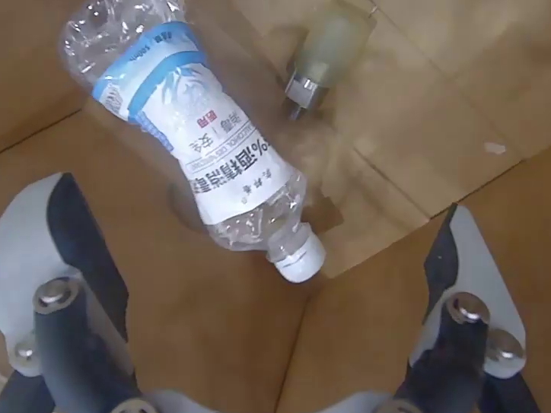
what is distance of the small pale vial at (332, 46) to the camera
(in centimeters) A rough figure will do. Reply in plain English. The camera sees the small pale vial at (332, 46) at a depth of 18cm.
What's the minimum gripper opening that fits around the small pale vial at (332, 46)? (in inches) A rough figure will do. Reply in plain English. From the image, the width of the small pale vial at (332, 46) is estimated at 1in.
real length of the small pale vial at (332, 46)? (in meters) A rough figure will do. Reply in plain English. The length of the small pale vial at (332, 46) is about 0.06m.
